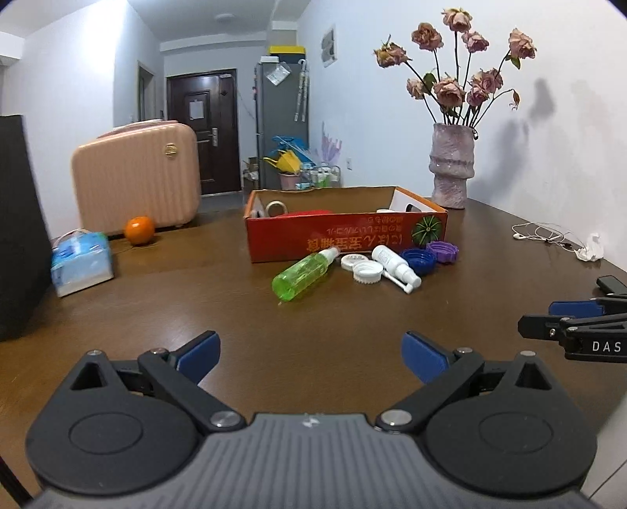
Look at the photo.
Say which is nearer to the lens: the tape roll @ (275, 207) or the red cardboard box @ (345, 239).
It's the red cardboard box.
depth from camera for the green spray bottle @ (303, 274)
It's 35.4 centimetres away.
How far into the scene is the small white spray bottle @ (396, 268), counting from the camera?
37.4 centimetres, roughly.
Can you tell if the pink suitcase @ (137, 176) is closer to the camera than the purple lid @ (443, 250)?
No
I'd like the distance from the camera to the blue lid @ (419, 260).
I'd say 38.8 centimetres.
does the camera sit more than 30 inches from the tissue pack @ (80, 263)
No
